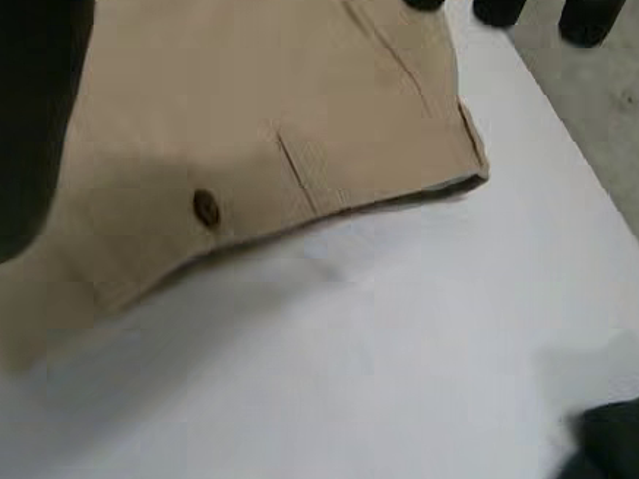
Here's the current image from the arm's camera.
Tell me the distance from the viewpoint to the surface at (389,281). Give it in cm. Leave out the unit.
36.4
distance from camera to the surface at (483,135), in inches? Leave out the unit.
21.3
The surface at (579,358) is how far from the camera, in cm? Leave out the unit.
46.8
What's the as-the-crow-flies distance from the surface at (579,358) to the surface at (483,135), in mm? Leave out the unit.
216
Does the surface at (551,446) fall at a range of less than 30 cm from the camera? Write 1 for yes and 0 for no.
0
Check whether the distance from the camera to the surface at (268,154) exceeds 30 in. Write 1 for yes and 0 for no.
0
